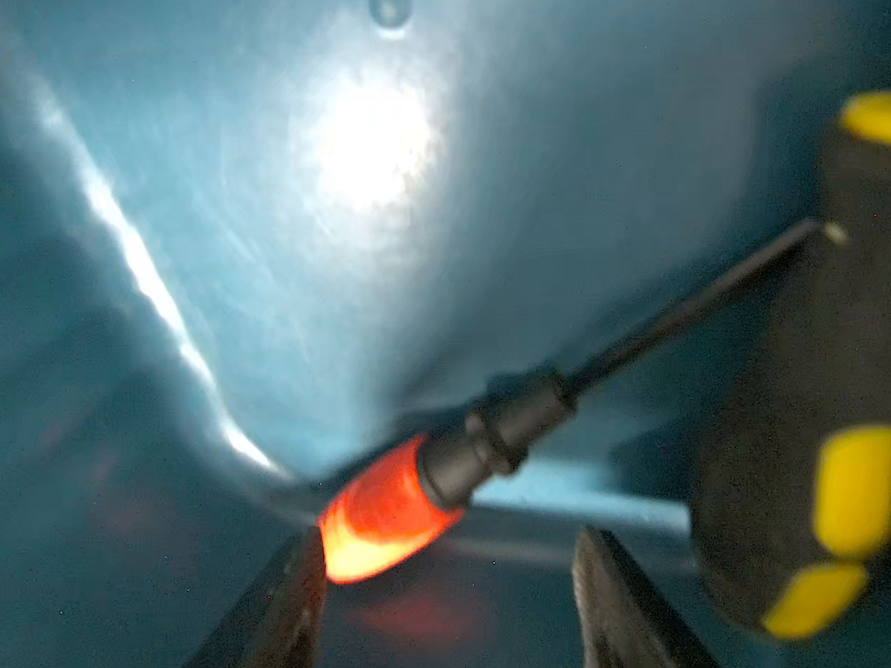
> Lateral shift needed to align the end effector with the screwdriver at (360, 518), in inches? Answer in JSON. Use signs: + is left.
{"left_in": 0.9}
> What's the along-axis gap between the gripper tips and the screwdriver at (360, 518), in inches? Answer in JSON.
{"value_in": 0.6}
